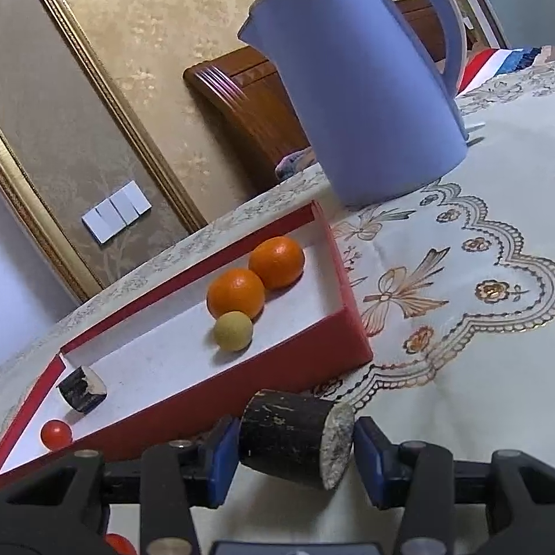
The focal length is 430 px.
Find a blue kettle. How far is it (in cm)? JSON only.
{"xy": [374, 107], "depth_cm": 35.1}
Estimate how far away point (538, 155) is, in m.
0.30
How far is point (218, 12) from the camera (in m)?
1.23
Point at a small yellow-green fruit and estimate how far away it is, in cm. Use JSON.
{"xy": [232, 332], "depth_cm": 28.1}
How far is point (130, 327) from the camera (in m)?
0.42
